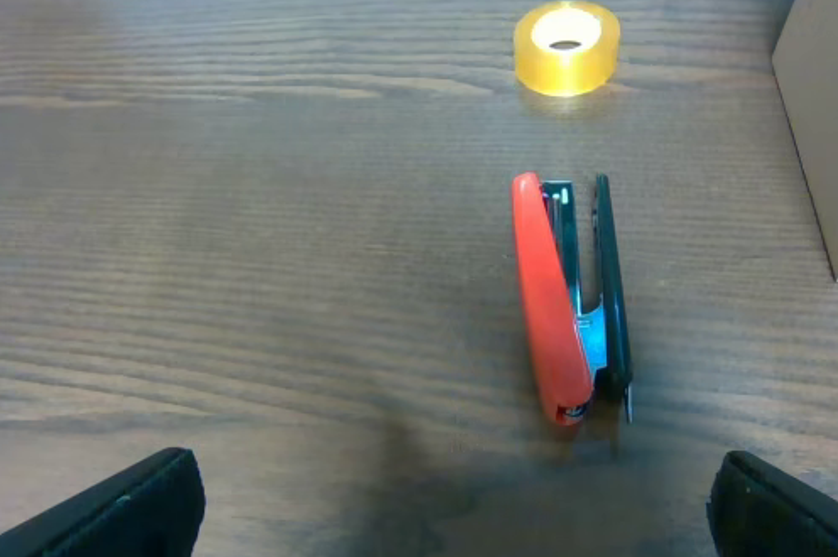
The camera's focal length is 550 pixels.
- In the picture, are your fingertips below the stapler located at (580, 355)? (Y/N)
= Y
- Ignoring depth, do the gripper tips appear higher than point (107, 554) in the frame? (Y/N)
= Y
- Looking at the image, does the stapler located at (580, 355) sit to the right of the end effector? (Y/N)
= Y
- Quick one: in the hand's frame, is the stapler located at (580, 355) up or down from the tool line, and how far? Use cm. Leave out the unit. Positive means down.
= +2.6
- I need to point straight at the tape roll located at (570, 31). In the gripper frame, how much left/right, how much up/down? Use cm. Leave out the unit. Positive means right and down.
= +6.0, -6.7
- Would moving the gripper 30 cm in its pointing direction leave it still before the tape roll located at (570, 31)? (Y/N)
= N
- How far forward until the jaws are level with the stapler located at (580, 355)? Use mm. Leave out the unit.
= 79
